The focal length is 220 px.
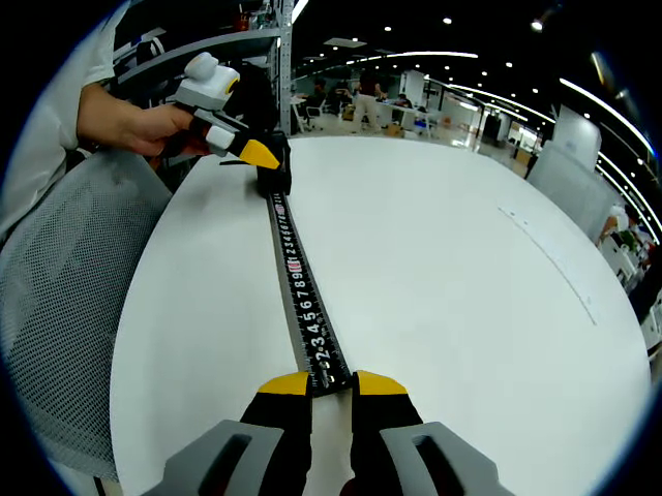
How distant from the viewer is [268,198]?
0.948ft

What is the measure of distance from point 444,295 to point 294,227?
166 mm

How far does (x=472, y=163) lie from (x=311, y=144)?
48.6 cm

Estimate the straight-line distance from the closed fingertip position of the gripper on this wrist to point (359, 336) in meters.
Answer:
0.027

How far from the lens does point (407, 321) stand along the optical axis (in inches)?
6.15

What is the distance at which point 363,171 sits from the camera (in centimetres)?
38.4

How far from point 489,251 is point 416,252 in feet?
0.351

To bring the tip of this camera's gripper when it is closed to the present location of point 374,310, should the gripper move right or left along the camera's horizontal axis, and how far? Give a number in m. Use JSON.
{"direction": "right", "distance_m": 0.027}

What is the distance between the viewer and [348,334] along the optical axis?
0.148 m

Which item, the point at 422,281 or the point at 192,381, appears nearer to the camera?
the point at 192,381

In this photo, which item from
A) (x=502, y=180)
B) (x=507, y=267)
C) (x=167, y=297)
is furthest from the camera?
(x=502, y=180)

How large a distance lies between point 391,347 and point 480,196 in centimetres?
36.6

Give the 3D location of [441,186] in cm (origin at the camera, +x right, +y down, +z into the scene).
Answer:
(19.6, -13.9, 35.5)

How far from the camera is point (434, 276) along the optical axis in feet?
0.630

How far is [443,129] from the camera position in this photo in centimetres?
420.8

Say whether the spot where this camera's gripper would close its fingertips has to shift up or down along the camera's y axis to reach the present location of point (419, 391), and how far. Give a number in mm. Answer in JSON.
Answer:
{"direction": "down", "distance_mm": 21}

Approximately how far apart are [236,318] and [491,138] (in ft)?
21.533

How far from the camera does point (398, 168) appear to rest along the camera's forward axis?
40.7 centimetres

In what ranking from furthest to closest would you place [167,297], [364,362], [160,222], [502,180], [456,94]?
[456,94] → [502,180] → [160,222] → [167,297] → [364,362]

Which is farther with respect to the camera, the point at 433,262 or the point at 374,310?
the point at 433,262

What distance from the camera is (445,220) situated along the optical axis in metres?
0.267

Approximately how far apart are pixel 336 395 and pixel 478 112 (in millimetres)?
6622

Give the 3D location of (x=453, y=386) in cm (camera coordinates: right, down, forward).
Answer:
(8.0, 8.5, 11.4)

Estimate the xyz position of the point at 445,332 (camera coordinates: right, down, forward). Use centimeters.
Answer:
(8.5, 5.4, 14.7)

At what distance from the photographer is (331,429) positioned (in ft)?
0.324

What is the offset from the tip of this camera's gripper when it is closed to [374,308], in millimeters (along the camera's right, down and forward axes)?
(27, -25, 41)
